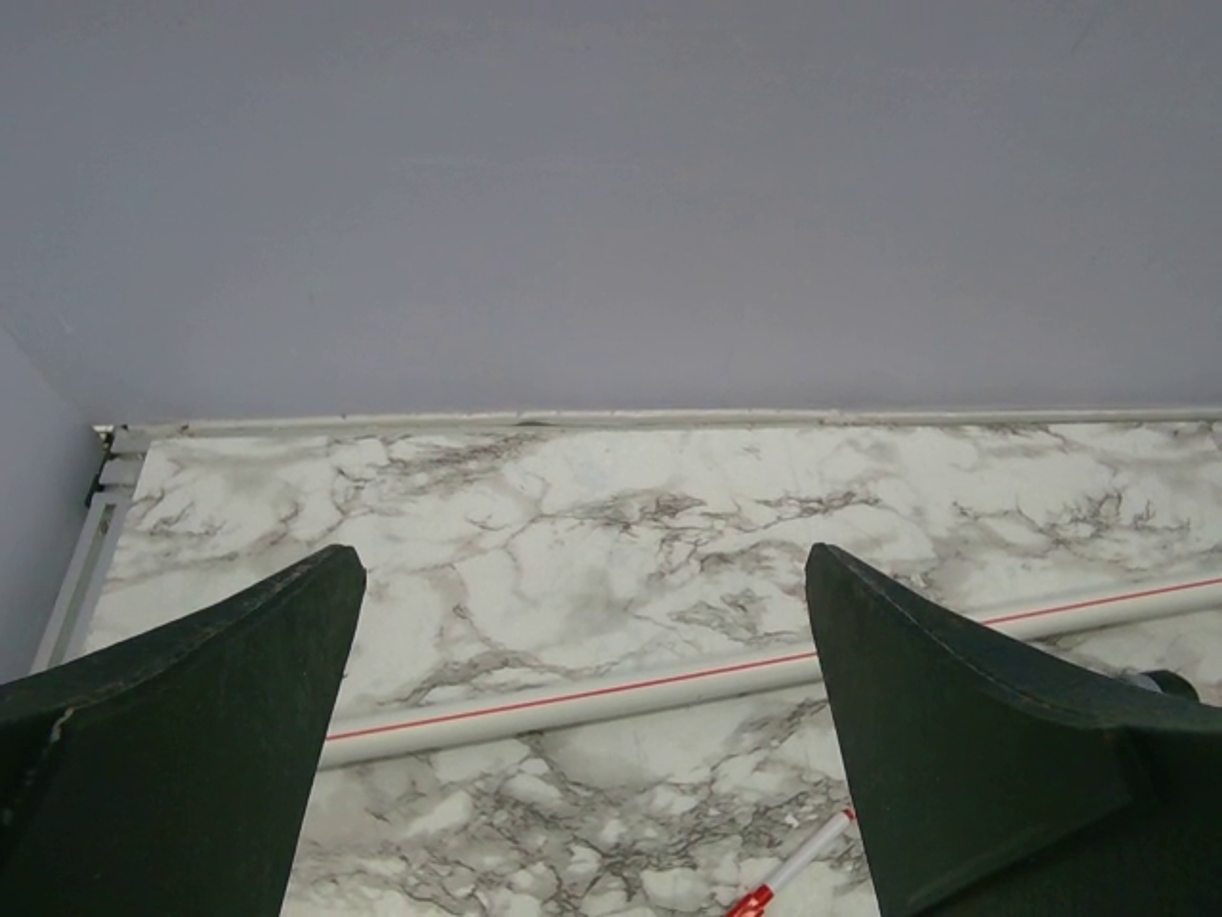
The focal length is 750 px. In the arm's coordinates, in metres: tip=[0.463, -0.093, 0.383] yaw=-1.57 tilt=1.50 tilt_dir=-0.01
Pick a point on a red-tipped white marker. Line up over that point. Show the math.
Red-tipped white marker: pixel (778, 877)
Where the gripper would land: (560, 856)
Gap right in the image ≈ 0.129 m
Gap up in the image ≈ -0.011 m
Image right, in the arm's axes = (cos(yaw), sin(yaw)) = (cos(-1.57), sin(-1.57)) = (0.001, -1.000)
Image up, in the arm's axes = (-sin(yaw), cos(yaw)) = (1.000, 0.001)
Move = gap right * image right + gap up * image up = 0.129 * (0.001, -1.000) + (-0.011) * (1.000, 0.001) = (-0.011, -0.129) m
Target = tip + move = (0.463, -0.093) + (-0.011, -0.129) = (0.452, -0.222) m
Length of the move = sqrt((-0.011)^2 + (-0.129)^2) = 0.129 m
Lined up before the move (within 0.02 m)? 0.129 >= 0.02, so no
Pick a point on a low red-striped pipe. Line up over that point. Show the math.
Low red-striped pipe: pixel (388, 734)
Where the gripper would land: (560, 856)
Gap right in the image ≈ -0.110 m
Gap up in the image ≈ 0.065 m
Image right, in the arm's axes = (cos(yaw), sin(yaw)) = (cos(-1.57), sin(-1.57)) = (0.001, -1.000)
Image up, in the arm's axes = (-sin(yaw), cos(yaw)) = (1.000, 0.001)
Move = gap right * image right + gap up * image up = -0.110 * (0.001, -1.000) + 0.065 * (1.000, 0.001) = (0.065, 0.110) m
Target = tip + move = (0.463, -0.093) + (0.065, 0.110) = (0.528, 0.017) m
Length of the move = sqrt(0.065^2 + 0.110^2) = 0.128 m
Lined up before the move (within 0.02 m)? 0.128 >= 0.02, so no
